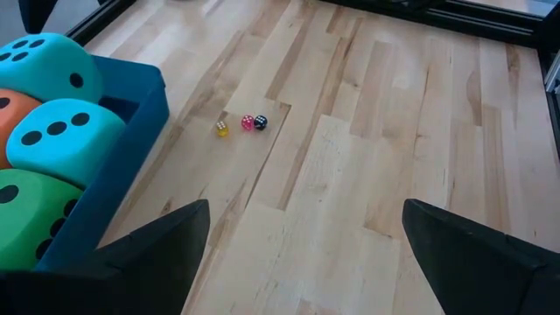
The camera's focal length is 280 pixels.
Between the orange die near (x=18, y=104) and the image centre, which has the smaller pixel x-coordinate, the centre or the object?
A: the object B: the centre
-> A
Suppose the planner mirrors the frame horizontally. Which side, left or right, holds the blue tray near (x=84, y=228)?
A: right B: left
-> A
